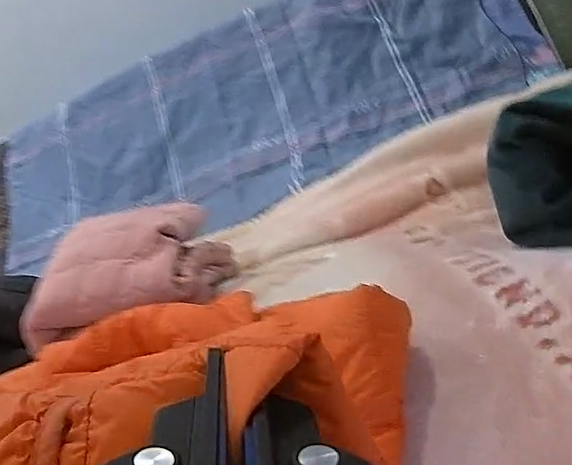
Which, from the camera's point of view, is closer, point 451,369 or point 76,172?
point 451,369

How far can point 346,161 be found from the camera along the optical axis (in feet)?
3.434

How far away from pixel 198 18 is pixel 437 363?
1244 millimetres

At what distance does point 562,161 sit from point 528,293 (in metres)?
0.111

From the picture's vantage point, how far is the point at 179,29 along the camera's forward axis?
129.4 cm

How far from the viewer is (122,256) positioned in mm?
544

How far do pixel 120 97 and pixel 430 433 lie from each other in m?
1.245

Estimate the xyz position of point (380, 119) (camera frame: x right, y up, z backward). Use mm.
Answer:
(214, 252, -1070)

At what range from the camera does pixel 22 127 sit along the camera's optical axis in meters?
1.345

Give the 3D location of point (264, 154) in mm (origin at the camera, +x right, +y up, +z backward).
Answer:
(-48, 180, -1130)

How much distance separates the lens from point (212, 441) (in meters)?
0.087

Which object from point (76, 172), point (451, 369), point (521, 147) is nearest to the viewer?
point (451, 369)

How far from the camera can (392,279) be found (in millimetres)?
442

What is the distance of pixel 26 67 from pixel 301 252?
120.2 cm

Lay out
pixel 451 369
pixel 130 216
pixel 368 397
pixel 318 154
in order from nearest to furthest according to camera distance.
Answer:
pixel 368 397 < pixel 451 369 < pixel 130 216 < pixel 318 154

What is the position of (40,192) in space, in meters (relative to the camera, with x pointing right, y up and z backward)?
(-0.694, 0.117, -1.278)

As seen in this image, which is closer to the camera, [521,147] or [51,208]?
[521,147]

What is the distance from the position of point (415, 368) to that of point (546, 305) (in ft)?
0.328

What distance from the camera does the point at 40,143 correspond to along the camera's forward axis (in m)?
1.309

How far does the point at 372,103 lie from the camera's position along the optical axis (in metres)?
1.091

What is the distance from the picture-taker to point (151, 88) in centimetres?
124.9

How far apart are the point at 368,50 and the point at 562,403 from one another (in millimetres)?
1033

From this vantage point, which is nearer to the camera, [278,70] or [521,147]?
[521,147]
